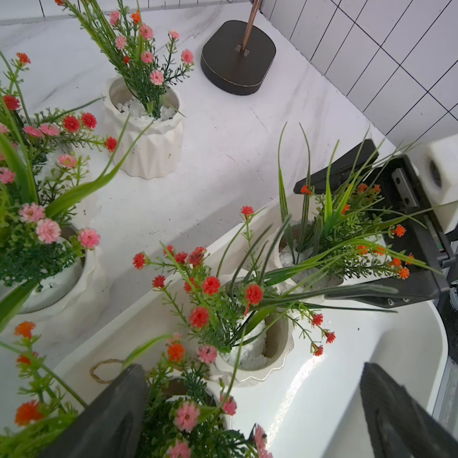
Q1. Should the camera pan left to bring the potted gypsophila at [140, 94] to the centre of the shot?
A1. Yes.

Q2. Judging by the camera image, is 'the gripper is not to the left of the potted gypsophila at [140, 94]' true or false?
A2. True.

